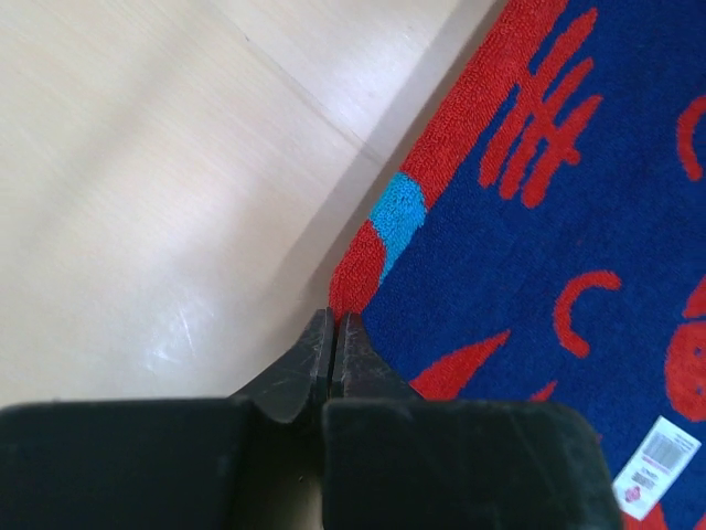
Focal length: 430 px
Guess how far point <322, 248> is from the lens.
17.6 cm.
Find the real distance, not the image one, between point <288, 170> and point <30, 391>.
13.3 cm.
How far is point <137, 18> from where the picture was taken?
15.3 cm.
